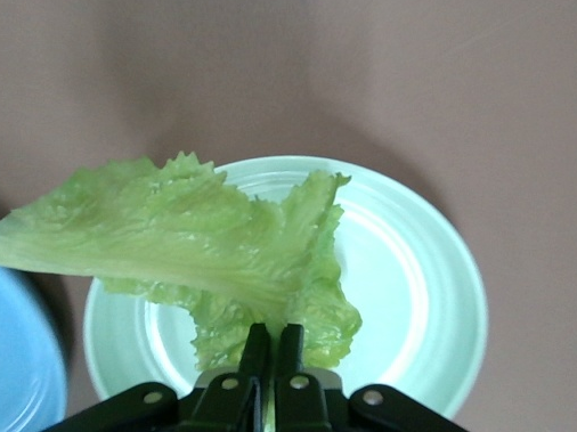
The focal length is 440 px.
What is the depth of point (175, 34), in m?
0.190
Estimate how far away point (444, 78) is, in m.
0.204
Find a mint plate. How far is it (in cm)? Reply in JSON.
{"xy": [414, 265], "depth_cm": 22.3}
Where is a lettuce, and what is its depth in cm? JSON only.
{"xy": [180, 235], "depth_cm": 14.3}
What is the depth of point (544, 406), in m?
0.275
